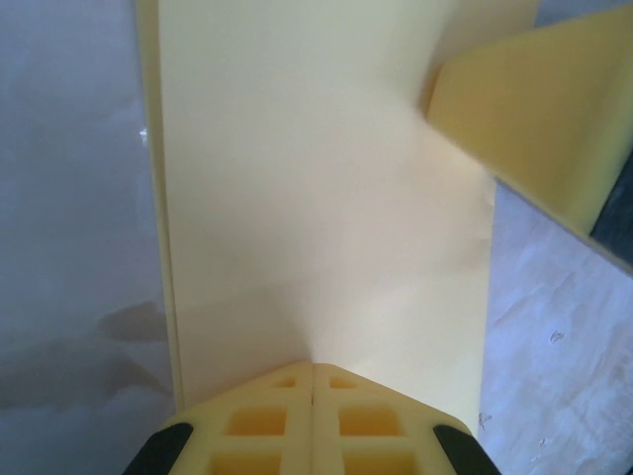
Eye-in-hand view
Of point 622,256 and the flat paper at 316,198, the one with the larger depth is the flat paper at 316,198.
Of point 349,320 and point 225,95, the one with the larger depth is point 349,320.
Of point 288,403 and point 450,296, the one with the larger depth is point 450,296.
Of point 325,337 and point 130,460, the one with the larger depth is point 325,337.
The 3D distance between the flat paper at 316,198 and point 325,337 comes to 3.5 centimeters.
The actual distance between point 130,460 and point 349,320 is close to 5.5 centimeters.
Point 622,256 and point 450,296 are 6.8 centimeters apart.
